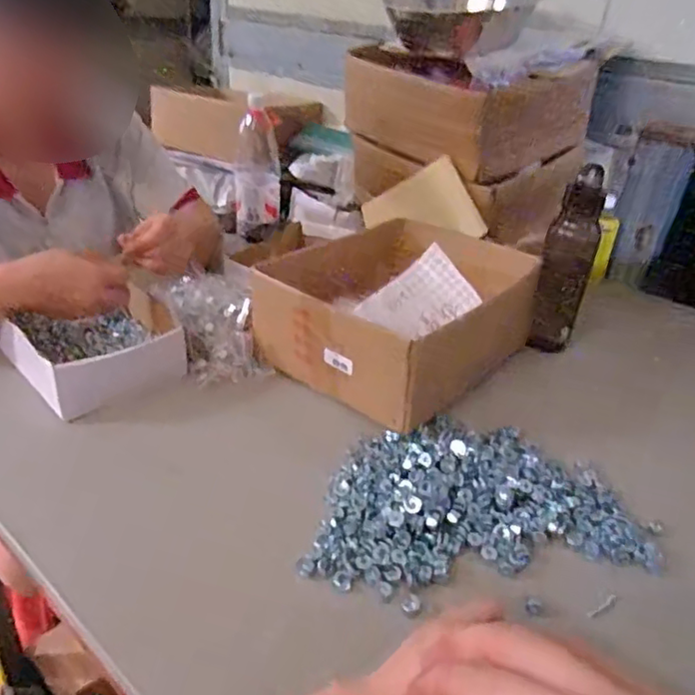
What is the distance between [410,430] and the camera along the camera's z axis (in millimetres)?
645

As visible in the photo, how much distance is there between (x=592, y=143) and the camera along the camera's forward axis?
97.3cm

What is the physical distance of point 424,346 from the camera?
60.1cm

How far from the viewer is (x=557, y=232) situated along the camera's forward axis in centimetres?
77.8

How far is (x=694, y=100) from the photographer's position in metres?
0.911

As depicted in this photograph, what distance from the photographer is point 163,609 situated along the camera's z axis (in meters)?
0.756

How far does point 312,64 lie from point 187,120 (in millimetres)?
313

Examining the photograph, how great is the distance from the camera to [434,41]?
891 mm

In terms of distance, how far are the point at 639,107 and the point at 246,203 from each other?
0.710 m

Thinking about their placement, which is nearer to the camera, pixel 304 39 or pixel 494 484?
pixel 494 484

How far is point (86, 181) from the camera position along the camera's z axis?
0.915 meters

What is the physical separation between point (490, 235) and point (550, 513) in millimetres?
468

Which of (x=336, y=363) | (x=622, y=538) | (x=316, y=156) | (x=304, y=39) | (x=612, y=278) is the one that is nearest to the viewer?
(x=622, y=538)

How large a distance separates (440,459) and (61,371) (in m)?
0.393

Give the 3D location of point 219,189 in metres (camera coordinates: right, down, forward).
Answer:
(-0.273, -0.337, 1.275)

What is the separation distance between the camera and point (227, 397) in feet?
2.422

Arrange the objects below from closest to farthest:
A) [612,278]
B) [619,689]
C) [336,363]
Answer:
[619,689], [336,363], [612,278]

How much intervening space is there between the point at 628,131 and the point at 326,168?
561 mm

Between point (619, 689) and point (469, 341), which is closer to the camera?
point (619, 689)

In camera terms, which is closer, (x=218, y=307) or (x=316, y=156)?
(x=218, y=307)

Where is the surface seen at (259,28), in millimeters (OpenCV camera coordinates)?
(-213, -771, 1448)

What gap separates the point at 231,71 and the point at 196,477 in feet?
3.530

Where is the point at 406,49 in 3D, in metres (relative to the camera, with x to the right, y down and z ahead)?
(0.092, -0.460, 0.925)
